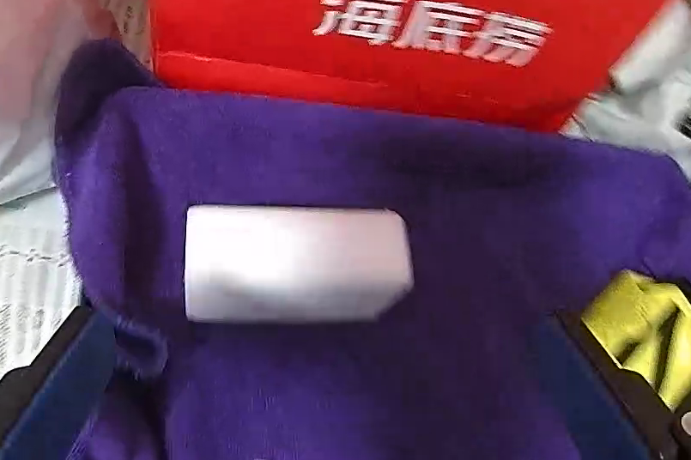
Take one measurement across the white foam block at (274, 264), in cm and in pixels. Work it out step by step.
Actual span ≈ 8.1 cm
Edge pixels: (184, 264), (412, 264)
Span in the image = 412 − 184 = 228 px
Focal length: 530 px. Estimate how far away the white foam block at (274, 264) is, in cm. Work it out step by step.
Depth = focal length × actual span ÷ span in the image = 530 × 8.1 ÷ 228 = 18.8 cm
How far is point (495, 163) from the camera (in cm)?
26.3
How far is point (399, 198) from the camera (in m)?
0.26
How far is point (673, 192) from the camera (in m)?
0.28
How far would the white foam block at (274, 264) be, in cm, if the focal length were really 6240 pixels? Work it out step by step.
Depth = focal length × actual span ÷ span in the image = 6240 × 8.1 ÷ 228 = 221.7 cm
